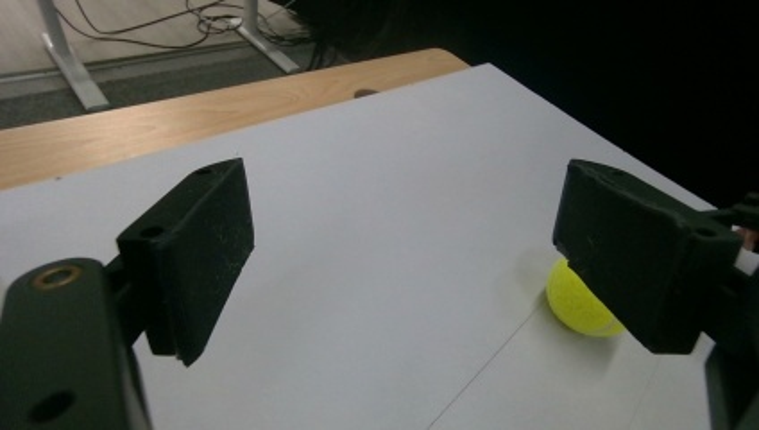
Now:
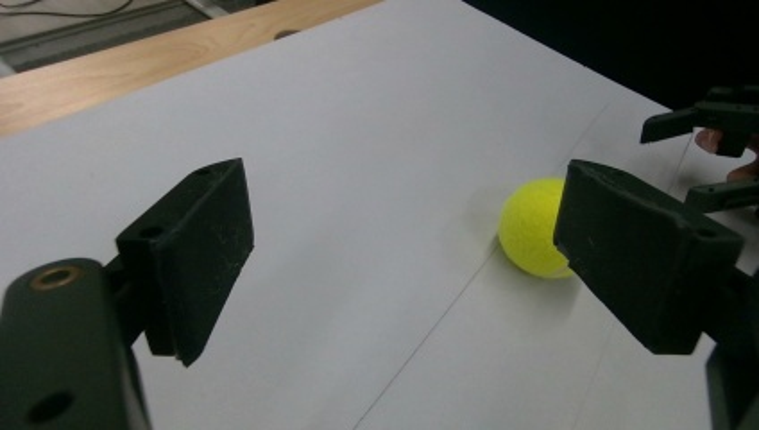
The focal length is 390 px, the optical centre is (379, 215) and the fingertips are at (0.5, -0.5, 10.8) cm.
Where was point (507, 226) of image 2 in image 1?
[556, 284]
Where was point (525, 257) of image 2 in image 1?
[571, 313]
